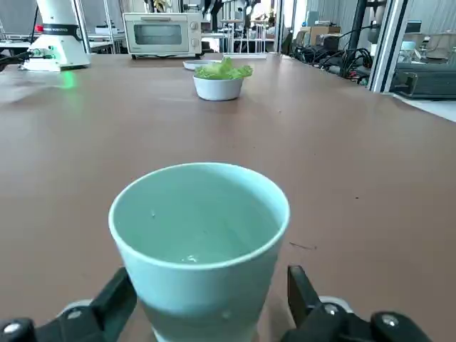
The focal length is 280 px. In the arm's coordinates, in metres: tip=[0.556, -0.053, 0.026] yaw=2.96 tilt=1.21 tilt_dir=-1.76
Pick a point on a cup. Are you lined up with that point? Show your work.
Cup: pixel (199, 242)
Where the gripper would land, going straight down: (214, 303)
Gap right in the image ≈ -0.009 m
Gap up in the image ≈ 0.015 m
Image right, in the arm's axes = (cos(yaw), sin(yaw)) = (cos(2.96), sin(2.96)) = (-0.984, 0.181)
Image up, in the arm's axes = (-sin(yaw), cos(yaw)) = (-0.181, -0.984)
Move = gap right * image right + gap up * image up = -0.009 * (-0.984, 0.181) + 0.015 * (-0.181, -0.984) = (0.006, -0.016) m
Target = tip + move = (0.556, -0.053) + (0.006, -0.016) = (0.562, -0.069) m
Length of the move = sqrt(0.006^2 + (-0.016)^2) = 0.017 m
Lined up (within 0.02 m)? 0.017 < 0.02, so yes
